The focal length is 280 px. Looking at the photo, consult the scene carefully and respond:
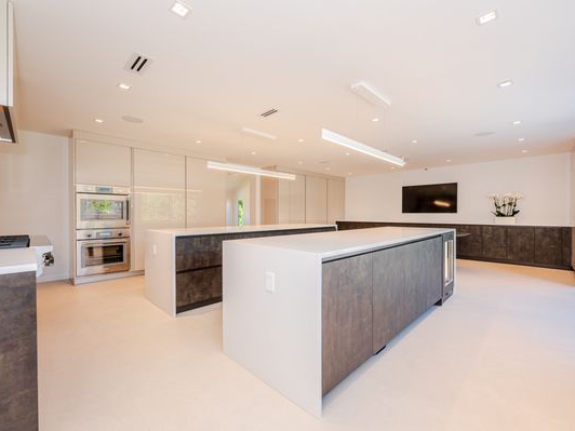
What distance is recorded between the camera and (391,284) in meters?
2.48

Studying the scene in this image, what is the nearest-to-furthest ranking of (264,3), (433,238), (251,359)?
(264,3), (251,359), (433,238)

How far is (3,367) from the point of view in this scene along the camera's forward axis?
1266 mm

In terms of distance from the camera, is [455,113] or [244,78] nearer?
[244,78]

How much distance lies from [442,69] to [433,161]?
4.97 m

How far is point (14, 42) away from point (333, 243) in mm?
2919

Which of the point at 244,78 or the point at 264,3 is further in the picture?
the point at 244,78

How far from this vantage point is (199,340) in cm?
263

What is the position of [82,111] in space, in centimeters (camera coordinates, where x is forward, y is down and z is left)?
(360, -136, 269)

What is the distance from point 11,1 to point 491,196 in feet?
28.7

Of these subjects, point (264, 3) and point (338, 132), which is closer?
point (264, 3)

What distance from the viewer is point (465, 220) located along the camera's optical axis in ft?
24.5

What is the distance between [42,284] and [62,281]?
28 centimetres

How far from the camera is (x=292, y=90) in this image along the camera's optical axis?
298 cm

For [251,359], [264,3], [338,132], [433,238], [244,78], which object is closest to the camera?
[264,3]

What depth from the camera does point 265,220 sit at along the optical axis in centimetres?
794

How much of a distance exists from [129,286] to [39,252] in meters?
2.33

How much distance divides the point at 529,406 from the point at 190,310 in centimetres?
318

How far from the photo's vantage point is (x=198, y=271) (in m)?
3.48

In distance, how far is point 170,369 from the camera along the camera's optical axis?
2139 mm

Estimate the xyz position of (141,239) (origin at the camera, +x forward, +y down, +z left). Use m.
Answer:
(5.12, 0.44, 2.73)

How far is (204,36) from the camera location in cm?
207

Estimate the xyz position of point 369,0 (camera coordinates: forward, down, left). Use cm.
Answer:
(173, -134, -51)
